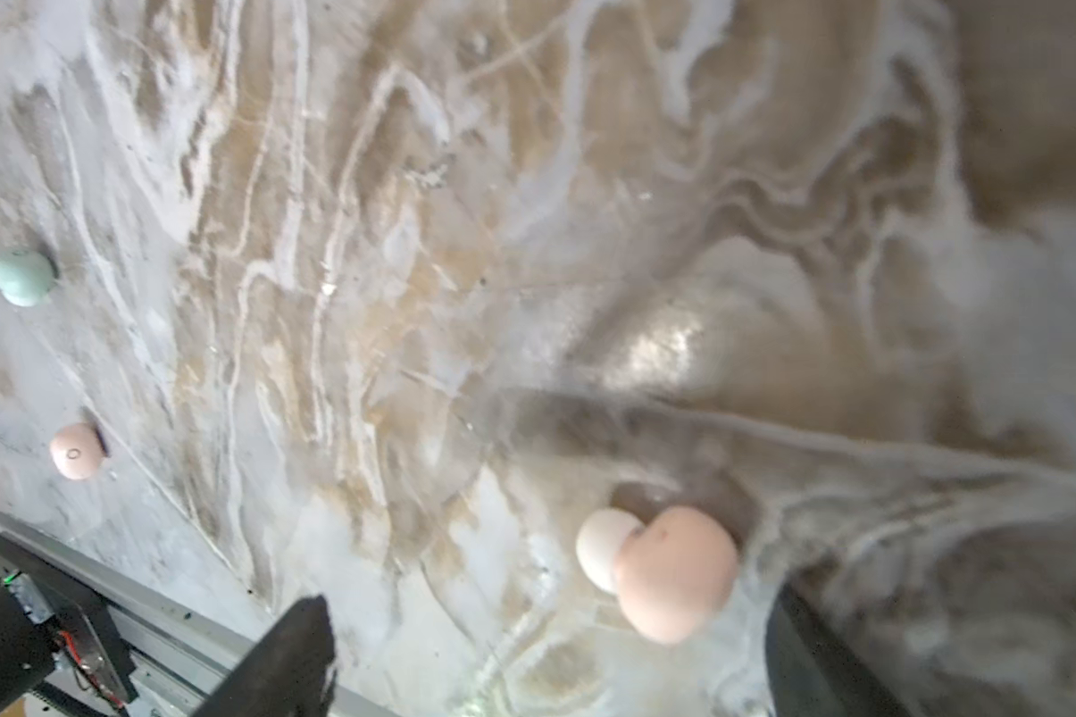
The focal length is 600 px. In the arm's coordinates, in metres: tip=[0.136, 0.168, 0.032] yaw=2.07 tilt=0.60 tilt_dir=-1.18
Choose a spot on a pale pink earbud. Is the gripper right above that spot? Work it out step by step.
Pale pink earbud: at (679, 581)
Going straight down, the gripper lands at: (596, 551)
Error right in the image ≈ 0.016 m
Error up in the image ≈ 0.007 m (measured parallel to the ground, though from here the point appears below the landing spot)
Image right, in the arm's axes = (cos(yaw), sin(yaw)) = (cos(2.07), sin(2.07)) = (-0.479, 0.878)
Image up, in the arm's axes = (-sin(yaw), cos(yaw)) = (-0.878, -0.479)
Move = error right × image right + error up × image up = 0.016 × (-0.479, 0.878) + 0.007 × (-0.878, -0.479) = (-0.014, 0.011) m
Target = tip + move = (0.136, 0.168) + (-0.014, 0.011) = (0.122, 0.179) m
Distance to move = √((-0.014)² + 0.011²) = 0.018 m
Lined up (within 0.02 m)? 0.018 < 0.02, so yes
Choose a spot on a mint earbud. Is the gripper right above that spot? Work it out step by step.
Mint earbud: at (20, 279)
Going straight down, the gripper lands at: (596, 551)
Error right in the image ≈ -0.212 m
Error up in the image ≈ 0.006 m
Image right, in the arm's axes = (cos(yaw), sin(yaw)) = (cos(2.07), sin(2.07)) = (-0.479, 0.878)
Image up, in the arm's axes = (-sin(yaw), cos(yaw)) = (-0.878, -0.479)
Move = error right × image right + error up × image up = -0.212 × (-0.479, 0.878) + 0.006 × (-0.878, -0.479) = (0.096, -0.189) m
Target = tip + move = (0.136, 0.168) + (0.096, -0.189) = (0.232, -0.021) m
Distance to move = √(0.096² + (-0.189)²) = 0.212 m
Lined up (within 0.02 m)? 0.212 ≥ 0.02, so no
